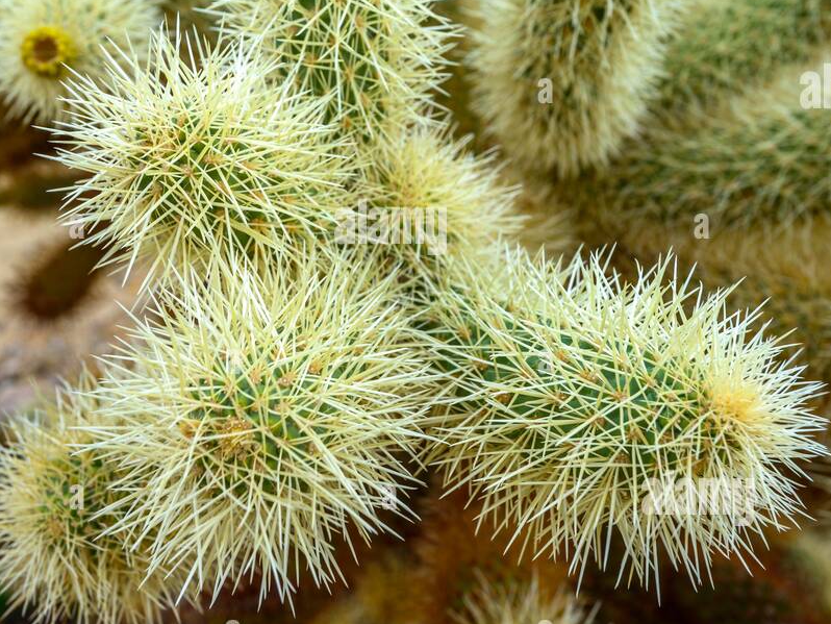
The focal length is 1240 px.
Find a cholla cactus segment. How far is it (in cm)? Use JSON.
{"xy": [617, 416], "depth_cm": 25.0}
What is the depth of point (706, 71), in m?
0.406
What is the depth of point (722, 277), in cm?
39.7
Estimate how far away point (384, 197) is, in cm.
29.9
